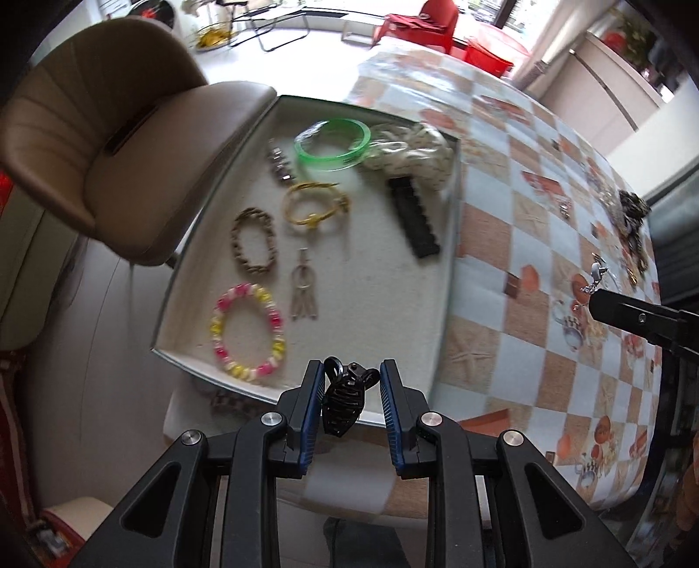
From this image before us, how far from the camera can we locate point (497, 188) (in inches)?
10.92

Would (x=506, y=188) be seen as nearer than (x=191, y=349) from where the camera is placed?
No

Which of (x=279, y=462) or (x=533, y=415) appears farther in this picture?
(x=533, y=415)

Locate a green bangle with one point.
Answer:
[334, 147]

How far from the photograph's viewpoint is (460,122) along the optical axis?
303 millimetres

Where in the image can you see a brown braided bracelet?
[254, 243]

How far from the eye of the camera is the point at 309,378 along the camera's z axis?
107 mm

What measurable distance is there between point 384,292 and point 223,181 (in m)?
0.173

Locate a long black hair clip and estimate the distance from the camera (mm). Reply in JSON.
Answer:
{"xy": [414, 223], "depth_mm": 237}

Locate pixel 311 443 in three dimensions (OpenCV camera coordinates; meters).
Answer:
(-0.013, 0.047, 0.079)

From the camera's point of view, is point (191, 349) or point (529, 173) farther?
point (529, 173)

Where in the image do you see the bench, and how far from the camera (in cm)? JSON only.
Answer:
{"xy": [524, 323], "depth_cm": 23.6}

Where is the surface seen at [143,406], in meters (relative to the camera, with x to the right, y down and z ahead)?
(-0.700, 0.360, 0.649)

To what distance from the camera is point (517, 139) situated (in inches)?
12.37

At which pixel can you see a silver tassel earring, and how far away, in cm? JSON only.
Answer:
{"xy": [302, 292], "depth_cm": 21.3}

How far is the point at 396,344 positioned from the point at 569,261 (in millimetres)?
268

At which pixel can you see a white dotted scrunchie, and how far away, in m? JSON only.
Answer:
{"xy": [415, 151], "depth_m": 0.218}

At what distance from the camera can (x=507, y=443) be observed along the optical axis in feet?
0.204

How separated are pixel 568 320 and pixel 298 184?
334 millimetres

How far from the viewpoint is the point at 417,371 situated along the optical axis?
0.211 meters

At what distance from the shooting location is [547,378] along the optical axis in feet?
0.736

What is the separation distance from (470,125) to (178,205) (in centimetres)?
47.3

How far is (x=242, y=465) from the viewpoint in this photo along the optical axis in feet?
0.189
